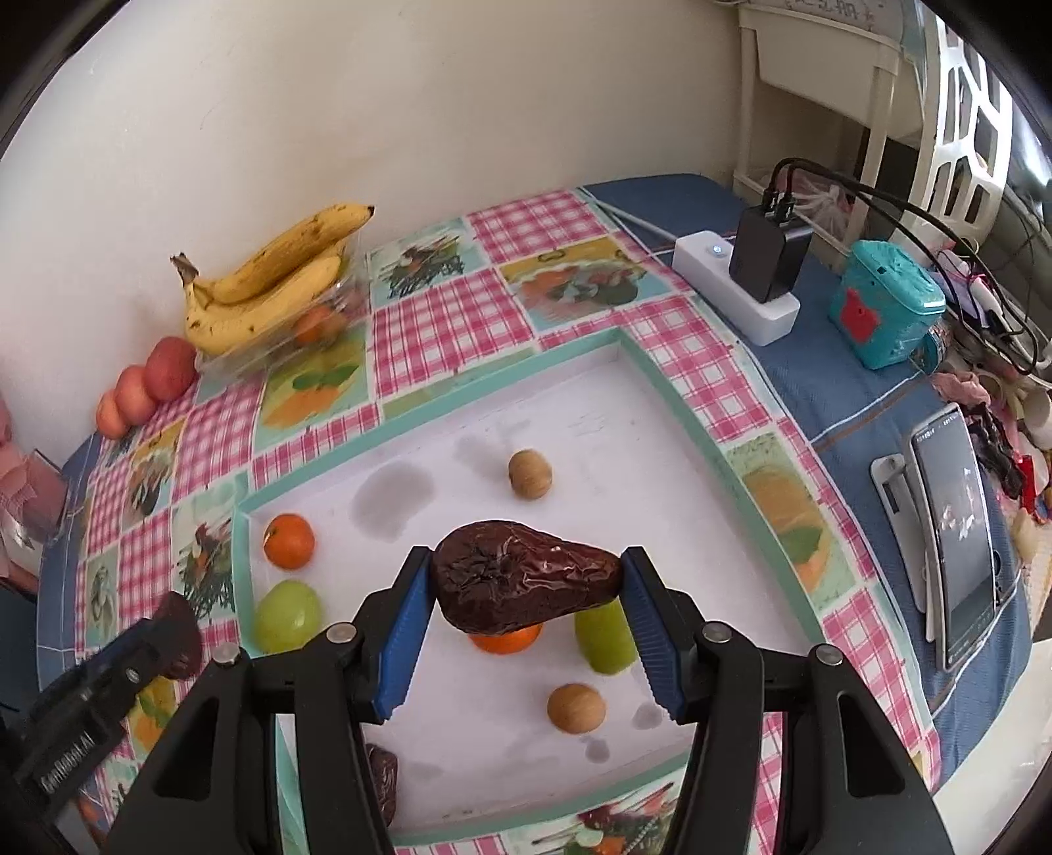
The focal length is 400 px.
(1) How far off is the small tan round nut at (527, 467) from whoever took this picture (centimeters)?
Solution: ~21.6 centimeters.
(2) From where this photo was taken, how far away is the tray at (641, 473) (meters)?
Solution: ~0.226 meters.
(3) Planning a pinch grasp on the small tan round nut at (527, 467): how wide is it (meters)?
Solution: ~0.023 meters.
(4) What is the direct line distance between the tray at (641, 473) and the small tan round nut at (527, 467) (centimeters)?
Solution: ~6.6 centimeters.
